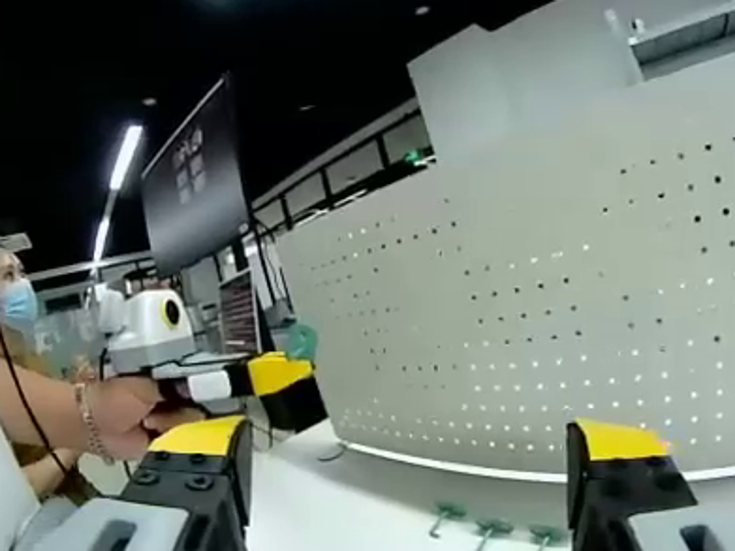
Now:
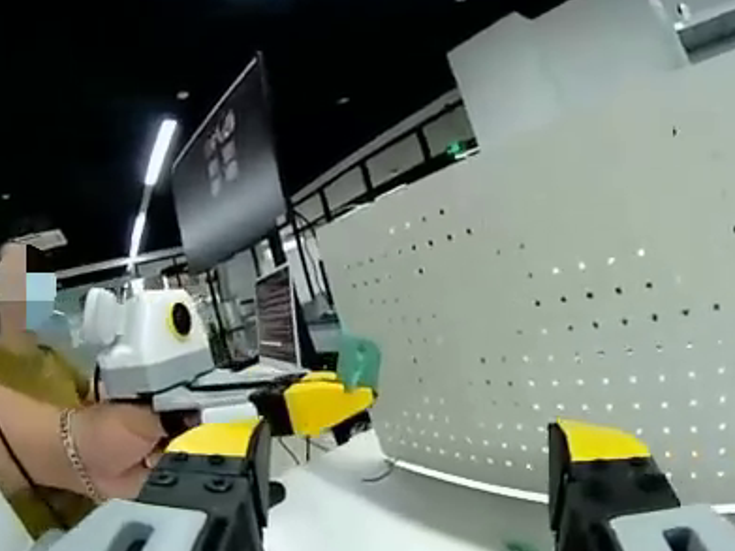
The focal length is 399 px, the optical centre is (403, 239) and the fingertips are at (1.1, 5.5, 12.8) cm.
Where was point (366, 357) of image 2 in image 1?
[307, 339]
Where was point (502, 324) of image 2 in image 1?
[453, 315]
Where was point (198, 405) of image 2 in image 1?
[186, 374]
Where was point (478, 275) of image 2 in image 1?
[433, 272]
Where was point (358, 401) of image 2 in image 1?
[298, 370]
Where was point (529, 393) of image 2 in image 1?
[468, 377]
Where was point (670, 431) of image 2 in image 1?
[594, 406]
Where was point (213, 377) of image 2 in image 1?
[195, 357]
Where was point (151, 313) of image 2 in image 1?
[149, 307]
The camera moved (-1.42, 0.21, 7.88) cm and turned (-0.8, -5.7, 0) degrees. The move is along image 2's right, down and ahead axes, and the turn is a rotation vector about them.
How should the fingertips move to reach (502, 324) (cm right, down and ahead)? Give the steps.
Match in image 1: (453, 315)
Lens distortion: too large to triangulate
Depth by eye ~ 36.2 cm
Right of the camera ~ 9.4 cm
Down from the camera ~ 8.0 cm
Offset = (right, down, depth) - fingertips = (9.4, 8.0, 36.2) - (1.1, 5.5, 12.8) = (8.3, 2.5, 23.4) cm
Is that point where the fingertips would close? no
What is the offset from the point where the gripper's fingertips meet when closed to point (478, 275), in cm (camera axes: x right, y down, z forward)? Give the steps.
Match in image 1: (433, 272)
Lens distortion: small
With the camera's turn undone = (433, 272) rotated by (0.8, 5.7, 0) degrees = (473, 267)
Parallax in y = 267 - 275 = -8 px, too small to triangulate
Depth by eye ~ 37.3 cm
Right of the camera = (x - centre x) * depth / focal length = (478 - 403) * 37.3 / 399 = 7.0 cm
Down from the camera = (y - centre y) * depth / focal length = (275 - 239) * 37.3 / 399 = 3.4 cm
Offset = (right, down, depth) - fingertips = (7.0, 3.4, 37.3) - (1.1, 5.5, 12.8) = (5.9, -2.1, 24.5) cm
Is that point where the fingertips would close? no
